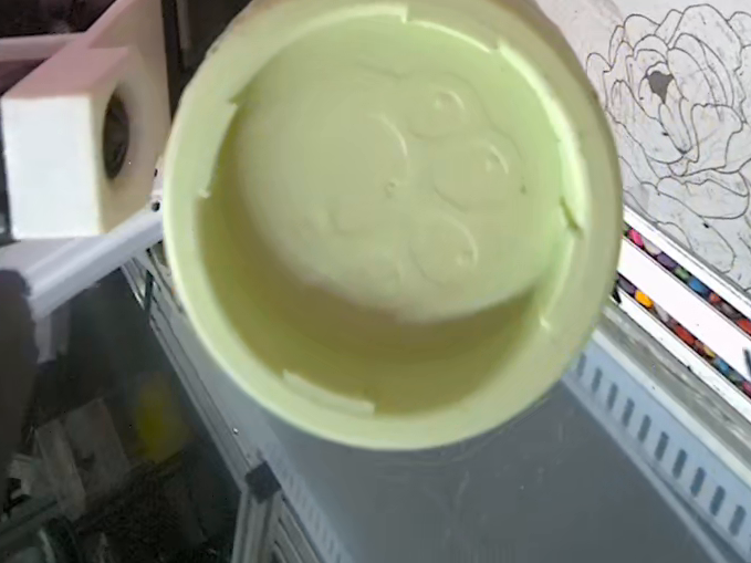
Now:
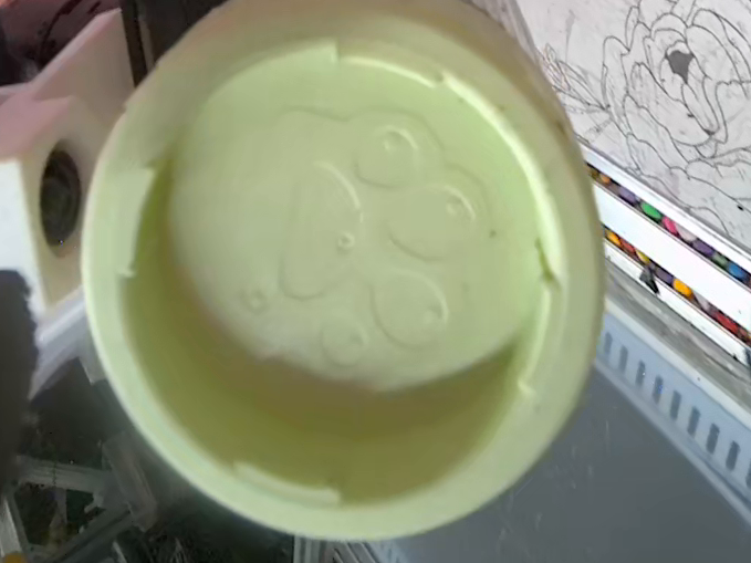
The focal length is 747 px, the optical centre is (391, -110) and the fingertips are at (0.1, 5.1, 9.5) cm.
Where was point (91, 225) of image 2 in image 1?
[175, 149]
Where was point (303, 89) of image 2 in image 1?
[368, 47]
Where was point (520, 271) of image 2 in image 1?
[545, 224]
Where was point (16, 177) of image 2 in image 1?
[85, 111]
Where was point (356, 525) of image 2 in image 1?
[386, 434]
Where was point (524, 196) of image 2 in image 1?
[555, 157]
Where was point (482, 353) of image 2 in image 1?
[505, 294]
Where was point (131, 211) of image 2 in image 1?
[213, 140]
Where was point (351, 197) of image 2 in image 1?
[400, 147]
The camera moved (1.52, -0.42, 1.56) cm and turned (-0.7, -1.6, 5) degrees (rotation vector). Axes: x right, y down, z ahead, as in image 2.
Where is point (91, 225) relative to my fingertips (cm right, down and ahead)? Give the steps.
In image 1: (175, 149)
Lens distortion: small
Without the rotation = (175, 149) rotated by (0.7, 1.6, -5) degrees = (221, 154)
Shift in x = 221 - 91 = 130 px
Pixels from centre = 221 - 391 = -170 px
Depth = (focal length * move right - pixels from centre * move ahead) / shift = (747 * 1.52 - (-170) * 1.56) / 130 = (1135.44 - (-265.2)) / 130 = 1400.64 / 130 = 10.8 cm
Right of the camera: about -4.3 cm
Down from the camera: about 4.5 cm
From the fingertips = (right, down, depth) - fingertips = (-4.3, 4.5, 10.8) - (0.1, 5.1, 9.5) = (-4.4, -0.6, 1.3) cm
Would the fingertips close on that exact spot? maybe
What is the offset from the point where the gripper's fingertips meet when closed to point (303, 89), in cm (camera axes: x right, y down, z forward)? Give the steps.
In image 1: (368, 47)
Lens distortion: small
Without the rotation = (368, 47) rotated by (0.7, 1.6, -5) degrees = (402, 38)
Shift in x = 402 - 303 = 99 px
Pixels from centre = 402 - 391 = 11 px
Depth = (focal length * move right - pixels from centre * move ahead) / shift = (747 * 1.52 - 11 * 1.56) / 99 = (1135.44 - 17.16) / 99 = 1118.28 / 99 = 11.3 cm
Right of the camera: about -1.3 cm
Down from the camera: about 2.8 cm
From the fingertips = (right, down, depth) - fingertips = (-1.3, 2.8, 11.3) - (0.1, 5.1, 9.5) = (-1.4, -2.3, 1.8) cm
Would the fingertips close on that exact spot? no
